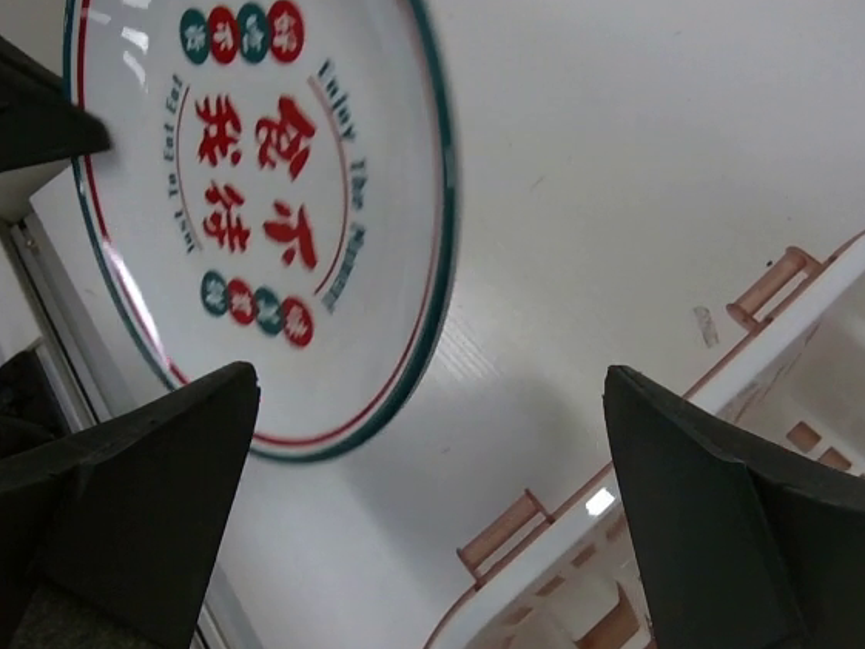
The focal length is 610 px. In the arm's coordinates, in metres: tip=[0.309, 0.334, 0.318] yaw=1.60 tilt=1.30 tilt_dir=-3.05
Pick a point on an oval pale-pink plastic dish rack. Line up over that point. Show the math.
Oval pale-pink plastic dish rack: pixel (827, 376)
Going straight down, the gripper lands at: (538, 500)
Error right in the picture ≈ 0.174 m
Error up in the picture ≈ 0.058 m
Picture right, in the arm's axes = (cos(yaw), sin(yaw)) = (cos(1.60), sin(1.60)) = (-0.029, 1.000)
Picture up, in the arm's axes = (-sin(yaw), cos(yaw)) = (-1.000, -0.029)
Move = error right × picture right + error up × picture up = 0.174 × (-0.029, 1.000) + 0.058 × (-1.000, -0.029) = (-0.063, 0.172) m
Target = tip + move = (0.309, 0.334) + (-0.063, 0.172) = (0.246, 0.506) m
Distance to move = √((-0.063)² + 0.172²) = 0.183 m
Lined up before the move (within 0.02 m)? 0.183 ≥ 0.02, so no
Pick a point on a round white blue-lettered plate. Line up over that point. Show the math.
Round white blue-lettered plate: pixel (272, 207)
Going straight down, the gripper lands at: (538, 500)
Error right in the picture ≈ -0.060 m
Error up in the picture ≈ 0.068 m
Picture right, in the arm's axes = (cos(yaw), sin(yaw)) = (cos(1.60), sin(1.60)) = (-0.029, 1.000)
Picture up, in the arm's axes = (-sin(yaw), cos(yaw)) = (-1.000, -0.029)
Move = error right × picture right + error up × picture up = -0.060 × (-0.029, 1.000) + 0.068 × (-1.000, -0.029) = (-0.066, -0.062) m
Target = tip + move = (0.309, 0.334) + (-0.066, -0.062) = (0.243, 0.272) m
Distance to move = √((-0.066)² + (-0.062)²) = 0.091 m
Lined up before the move (within 0.02 m)? 0.091 ≥ 0.02, so no
